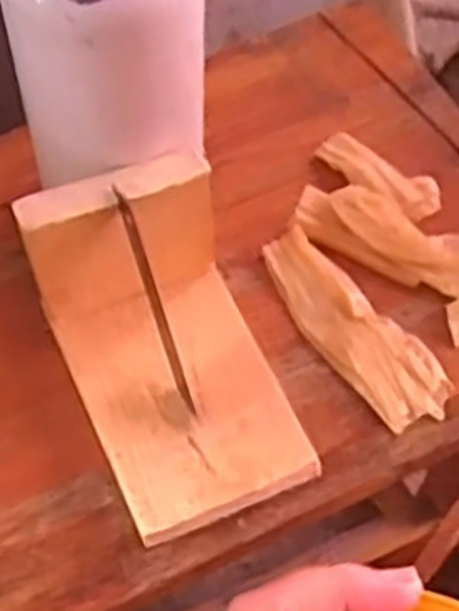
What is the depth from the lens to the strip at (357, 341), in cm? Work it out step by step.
Edges: (271, 242), (439, 420)
Actual span parallel to the image plane ≈ 10.6 cm
Apparent span = √((439 - 271)² + (420 - 242)²) = 245 px
Focal length ≈ 1010 px
Depth = focal length × actual span / apparent span = 1010 × 10.6 / 245 = 43.7 cm
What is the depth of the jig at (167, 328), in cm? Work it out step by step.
Edges: (100, 175), (231, 515)
Actual span parallel to the image plane ≈ 14.2 cm
Apparent span = √((231 - 100)² + (515 - 175)²) = 364 px
Depth = focal length × actual span / apparent span = 1010 × 14.2 / 364 = 39.4 cm
